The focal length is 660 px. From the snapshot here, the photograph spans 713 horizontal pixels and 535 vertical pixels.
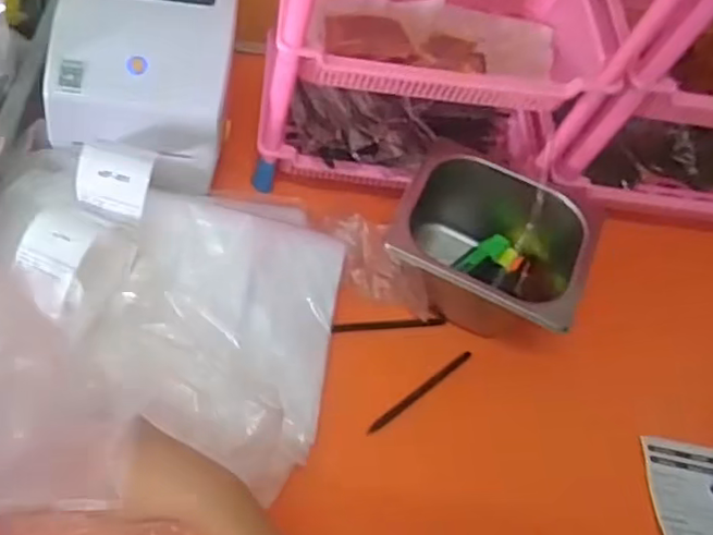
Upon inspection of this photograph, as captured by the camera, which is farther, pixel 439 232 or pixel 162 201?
pixel 439 232

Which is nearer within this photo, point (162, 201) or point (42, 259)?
point (42, 259)

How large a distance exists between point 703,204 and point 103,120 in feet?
2.236

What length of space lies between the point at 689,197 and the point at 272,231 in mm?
505

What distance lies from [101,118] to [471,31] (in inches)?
15.69

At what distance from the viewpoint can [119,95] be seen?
1.889ft

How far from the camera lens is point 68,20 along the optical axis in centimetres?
58.2

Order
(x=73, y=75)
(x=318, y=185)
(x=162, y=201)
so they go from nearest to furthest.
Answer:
(x=73, y=75), (x=162, y=201), (x=318, y=185)

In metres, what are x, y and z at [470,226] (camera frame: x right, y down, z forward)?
(0.119, -0.049, 0.826)

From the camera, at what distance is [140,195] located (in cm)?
54.6

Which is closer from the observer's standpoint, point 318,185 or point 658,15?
point 658,15

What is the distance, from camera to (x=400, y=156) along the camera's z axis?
0.743 meters

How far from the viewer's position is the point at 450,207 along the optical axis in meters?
0.837

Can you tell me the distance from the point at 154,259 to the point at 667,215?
1.965 ft

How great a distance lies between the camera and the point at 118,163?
1.761 ft

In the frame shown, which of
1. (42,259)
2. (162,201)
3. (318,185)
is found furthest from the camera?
(318,185)

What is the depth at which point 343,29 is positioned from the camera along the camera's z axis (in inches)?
26.51

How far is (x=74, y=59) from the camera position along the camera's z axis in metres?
0.572

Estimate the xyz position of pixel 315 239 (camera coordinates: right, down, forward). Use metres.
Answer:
(-0.050, -0.029, 0.667)

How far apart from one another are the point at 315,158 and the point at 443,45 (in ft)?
0.540

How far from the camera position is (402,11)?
72.1 centimetres

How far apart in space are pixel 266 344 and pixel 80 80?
0.299 metres

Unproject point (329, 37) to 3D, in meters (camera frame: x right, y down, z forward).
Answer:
(-0.036, -0.228, 0.669)
